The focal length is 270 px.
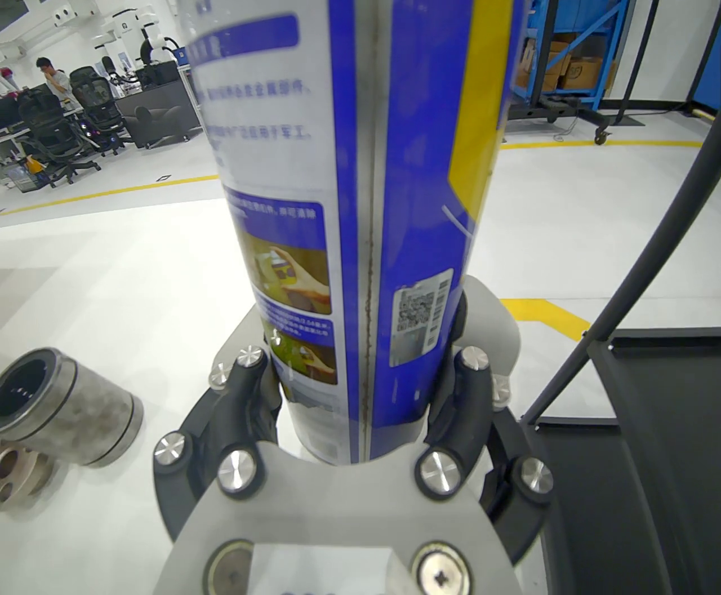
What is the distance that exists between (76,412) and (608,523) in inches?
30.57

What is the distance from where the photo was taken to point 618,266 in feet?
3.02

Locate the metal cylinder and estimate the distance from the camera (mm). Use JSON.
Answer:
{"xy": [61, 405], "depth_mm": 134}

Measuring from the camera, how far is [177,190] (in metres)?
2.17

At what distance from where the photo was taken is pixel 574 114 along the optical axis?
1753 mm

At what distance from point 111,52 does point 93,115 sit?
956 millimetres

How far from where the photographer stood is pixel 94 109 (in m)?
3.41

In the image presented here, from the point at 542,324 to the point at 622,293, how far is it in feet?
1.94

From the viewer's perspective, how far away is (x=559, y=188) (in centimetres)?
134.5

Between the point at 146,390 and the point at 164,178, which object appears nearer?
the point at 146,390

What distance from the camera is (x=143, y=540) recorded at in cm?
13.5

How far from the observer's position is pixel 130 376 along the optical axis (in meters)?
0.21

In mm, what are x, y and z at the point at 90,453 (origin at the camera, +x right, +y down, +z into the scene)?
(-154, 100, 154)

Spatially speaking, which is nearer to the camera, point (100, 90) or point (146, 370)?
point (146, 370)

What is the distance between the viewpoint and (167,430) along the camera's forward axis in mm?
176

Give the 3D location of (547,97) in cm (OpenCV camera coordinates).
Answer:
(148.7, -140.3, 180.3)

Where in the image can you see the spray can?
(361, 224)

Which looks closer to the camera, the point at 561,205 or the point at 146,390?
the point at 146,390

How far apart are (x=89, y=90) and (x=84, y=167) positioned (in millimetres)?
1073
